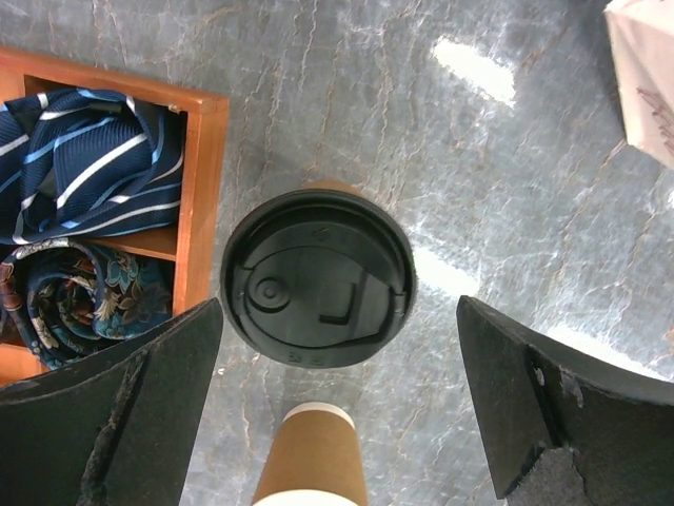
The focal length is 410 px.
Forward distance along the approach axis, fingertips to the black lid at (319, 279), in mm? The black lid at (319, 279) is 22 mm ahead.
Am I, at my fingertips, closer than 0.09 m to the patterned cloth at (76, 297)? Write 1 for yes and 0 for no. 0
